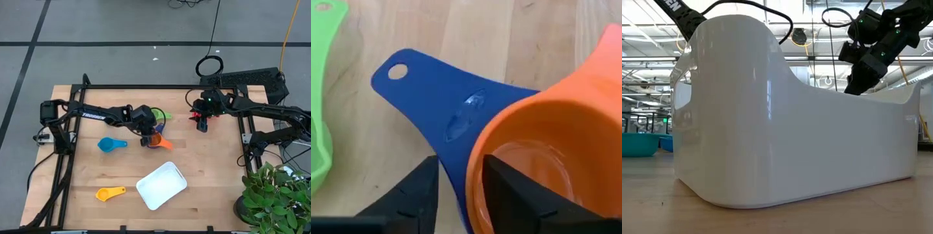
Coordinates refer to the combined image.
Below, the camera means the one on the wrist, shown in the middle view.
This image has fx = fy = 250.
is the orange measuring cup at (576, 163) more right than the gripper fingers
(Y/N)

Y

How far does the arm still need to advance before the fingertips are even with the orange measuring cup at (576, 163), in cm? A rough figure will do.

Looks like 2 cm.

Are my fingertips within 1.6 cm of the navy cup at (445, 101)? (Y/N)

N

